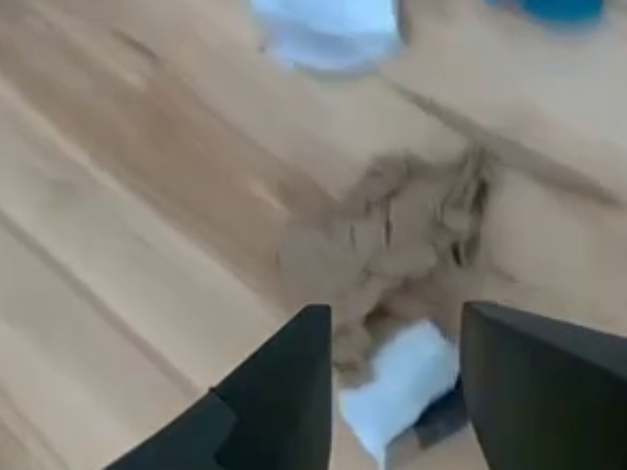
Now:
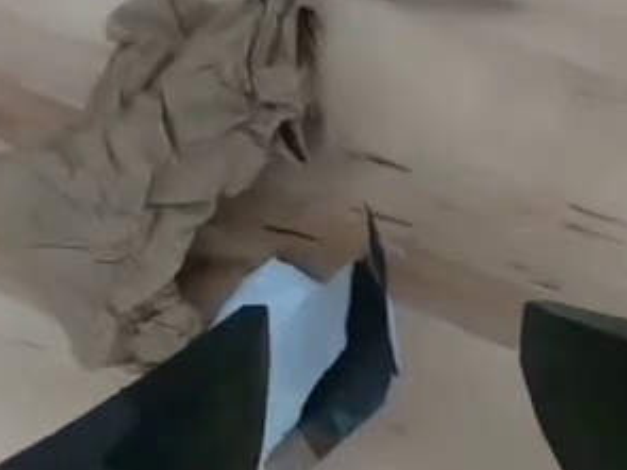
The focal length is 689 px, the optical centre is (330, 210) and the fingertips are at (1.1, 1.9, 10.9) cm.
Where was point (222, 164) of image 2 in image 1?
[411, 258]
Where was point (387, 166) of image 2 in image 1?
[514, 282]
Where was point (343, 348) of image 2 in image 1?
[454, 382]
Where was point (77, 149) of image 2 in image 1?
[333, 228]
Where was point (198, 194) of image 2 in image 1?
[393, 271]
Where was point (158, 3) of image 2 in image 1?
[400, 155]
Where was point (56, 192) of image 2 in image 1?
[314, 249]
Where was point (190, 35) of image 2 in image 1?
[413, 179]
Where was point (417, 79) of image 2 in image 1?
[546, 234]
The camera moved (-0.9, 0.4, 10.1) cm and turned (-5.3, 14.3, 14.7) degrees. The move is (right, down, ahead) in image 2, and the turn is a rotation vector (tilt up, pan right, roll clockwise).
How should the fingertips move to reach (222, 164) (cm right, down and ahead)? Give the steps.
Same point in image 1: (411, 258)
Lens distortion: small
With the camera's turn undone = (411, 258) rotated by (5.3, -14.3, -14.7) degrees = (241, 195)
Disparity in y = 195 - 164 = 31 px
Pixels from centre = 195 - 210 = -15 px
Depth = (focal length × move down - pixels from centre × move ahead) / disparity = (689 × 0.4 - (-15) × 10.1) / 31 = (275.6 - (-151.5)) / 31 = 427.1 / 31 = 13.8 cm
Right of the camera = (x - centre x) × depth / focal length = (222 - 330) × 13.8 / 689 = -2.2 cm
Down from the camera = (y - centre y) × depth / focal length = (164 - 210) × 13.8 / 689 = -0.9 cm
Offset = (right, down, depth) - fingertips = (-2.2, -0.9, 13.8) - (1.1, 1.9, 10.9) = (-3.3, -2.8, 2.9) cm
Between the fingers? no
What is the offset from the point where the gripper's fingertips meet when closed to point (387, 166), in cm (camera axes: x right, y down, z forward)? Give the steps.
Same point in image 1: (514, 282)
Lens distortion: small
With the camera's turn undone = (514, 282) rotated by (5.3, -14.3, -14.7) degrees = (343, 191)
Disparity in x = 343 - 387 = -44 px
Pixels from centre = 343 - 330 = 13 px
Depth = (focal length × move right - pixels from centre × move ahead) / disparity = (689 × (-0.9) - 13 × 10.1) / (-44) = (-620.1 - 131.3) / (-44) = -751.4 / (-44) = 17.1 cm
Right of the camera = (x - centre x) × depth / focal length = (387 - 330) × 17.1 / 689 = 1.4 cm
Down from the camera = (y - centre y) × depth / focal length = (166 - 210) × 17.1 / 689 = -1.1 cm
Offset = (right, down, depth) - fingertips = (1.4, -1.1, 17.1) - (1.1, 1.9, 10.9) = (0.3, -3.0, 6.2) cm
Between the fingers? no
